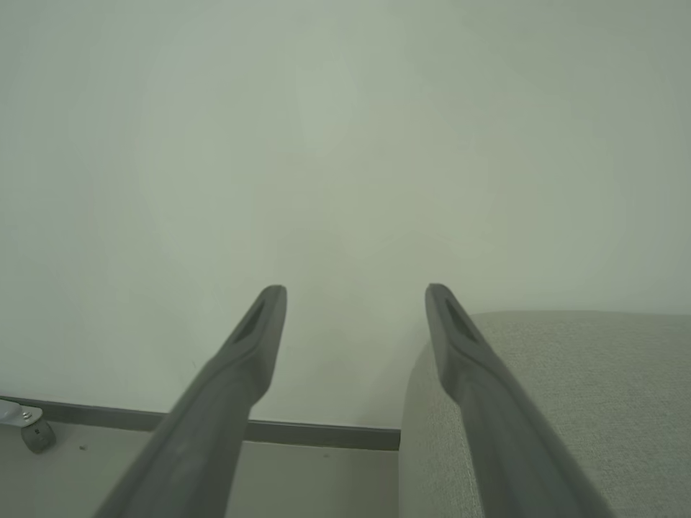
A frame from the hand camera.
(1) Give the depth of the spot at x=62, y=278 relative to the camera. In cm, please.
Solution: 56.8 centimeters
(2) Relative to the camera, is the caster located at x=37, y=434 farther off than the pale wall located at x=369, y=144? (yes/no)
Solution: Yes
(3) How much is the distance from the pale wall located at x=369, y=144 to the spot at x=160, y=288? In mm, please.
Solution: 379 millimeters
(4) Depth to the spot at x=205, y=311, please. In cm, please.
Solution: 55.0 centimeters
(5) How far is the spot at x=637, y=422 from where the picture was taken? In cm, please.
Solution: 22.3 centimeters
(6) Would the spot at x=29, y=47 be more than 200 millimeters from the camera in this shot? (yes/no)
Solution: Yes
